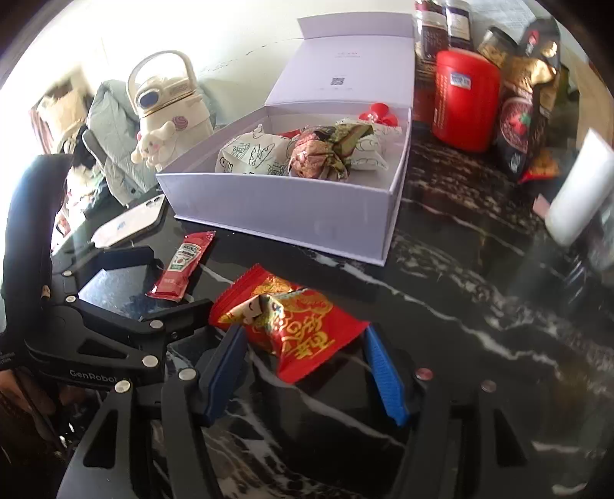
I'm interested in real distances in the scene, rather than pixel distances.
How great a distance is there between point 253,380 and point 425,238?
0.159m

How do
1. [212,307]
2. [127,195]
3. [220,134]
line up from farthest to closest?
1. [127,195]
2. [220,134]
3. [212,307]

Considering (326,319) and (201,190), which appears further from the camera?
(201,190)

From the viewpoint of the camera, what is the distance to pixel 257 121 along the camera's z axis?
30.4 cm

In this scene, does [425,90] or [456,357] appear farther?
[425,90]

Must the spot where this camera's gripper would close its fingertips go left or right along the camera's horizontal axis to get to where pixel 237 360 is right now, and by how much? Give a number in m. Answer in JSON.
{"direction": "left", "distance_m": 0.032}

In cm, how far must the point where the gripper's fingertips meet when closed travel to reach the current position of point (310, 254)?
6.4

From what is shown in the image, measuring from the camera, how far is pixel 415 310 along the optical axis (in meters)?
0.134

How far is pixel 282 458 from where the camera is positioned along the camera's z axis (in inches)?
3.56

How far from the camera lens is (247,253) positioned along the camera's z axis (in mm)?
184

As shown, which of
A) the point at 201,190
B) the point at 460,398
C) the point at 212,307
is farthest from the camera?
the point at 201,190

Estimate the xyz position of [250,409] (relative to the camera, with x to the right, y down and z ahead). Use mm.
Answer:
(-30, 79, 110)

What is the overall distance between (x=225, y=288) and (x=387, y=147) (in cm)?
22.5

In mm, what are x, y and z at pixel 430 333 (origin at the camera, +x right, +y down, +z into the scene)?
(75, 40, 122)

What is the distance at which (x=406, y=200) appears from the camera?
201mm

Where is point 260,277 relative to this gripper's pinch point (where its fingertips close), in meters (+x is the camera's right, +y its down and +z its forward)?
(-0.030, -0.029, 0.019)

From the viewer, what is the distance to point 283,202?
0.153 meters

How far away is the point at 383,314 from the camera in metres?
0.136

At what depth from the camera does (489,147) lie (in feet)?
0.811

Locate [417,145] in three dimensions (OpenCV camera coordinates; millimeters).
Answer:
(162, -173, 279)

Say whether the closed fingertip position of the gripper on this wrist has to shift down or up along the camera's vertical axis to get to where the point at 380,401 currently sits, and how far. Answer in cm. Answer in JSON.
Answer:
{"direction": "down", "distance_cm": 3.4}

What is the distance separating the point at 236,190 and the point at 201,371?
0.127 metres

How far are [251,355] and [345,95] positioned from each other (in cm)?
32.9

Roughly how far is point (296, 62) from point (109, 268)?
1.394 ft

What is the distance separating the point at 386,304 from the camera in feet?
0.459

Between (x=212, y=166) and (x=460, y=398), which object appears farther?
(x=212, y=166)

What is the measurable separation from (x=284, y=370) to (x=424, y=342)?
0.081 m
